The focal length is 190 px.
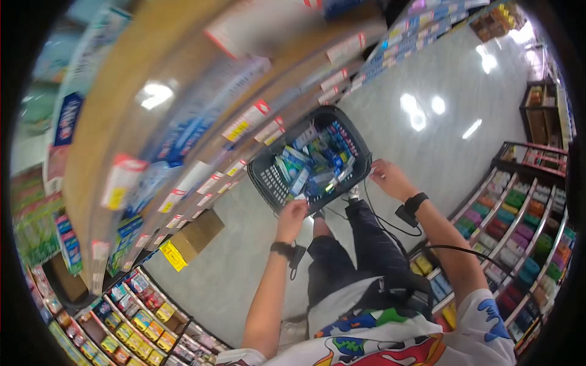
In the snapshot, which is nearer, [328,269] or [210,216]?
[328,269]

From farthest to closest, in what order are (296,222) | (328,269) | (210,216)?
(210,216) → (328,269) → (296,222)

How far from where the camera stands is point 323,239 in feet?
2.968

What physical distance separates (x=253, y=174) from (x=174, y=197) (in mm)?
491

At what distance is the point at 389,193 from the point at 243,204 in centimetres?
113.8

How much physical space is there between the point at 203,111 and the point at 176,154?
0.310 ft

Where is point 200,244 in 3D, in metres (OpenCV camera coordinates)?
(-0.618, 0.385, 1.040)

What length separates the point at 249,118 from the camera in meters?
0.307

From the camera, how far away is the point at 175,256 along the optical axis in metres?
0.993

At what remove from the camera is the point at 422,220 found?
0.358 m

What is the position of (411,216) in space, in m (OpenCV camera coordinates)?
(0.292, 0.081, 0.407)

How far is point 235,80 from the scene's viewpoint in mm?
228

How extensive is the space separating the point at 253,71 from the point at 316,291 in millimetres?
617

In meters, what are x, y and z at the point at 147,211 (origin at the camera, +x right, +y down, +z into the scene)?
(-0.361, 0.065, 0.344)

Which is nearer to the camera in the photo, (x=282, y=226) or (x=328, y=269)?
(x=282, y=226)

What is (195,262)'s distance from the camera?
1.544 m

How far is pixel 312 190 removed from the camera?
3.341ft

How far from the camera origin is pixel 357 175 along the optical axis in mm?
885

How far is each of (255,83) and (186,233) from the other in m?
1.025

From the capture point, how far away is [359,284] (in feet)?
1.490

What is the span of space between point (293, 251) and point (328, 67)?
18.82 inches

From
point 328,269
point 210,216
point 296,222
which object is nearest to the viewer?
point 296,222
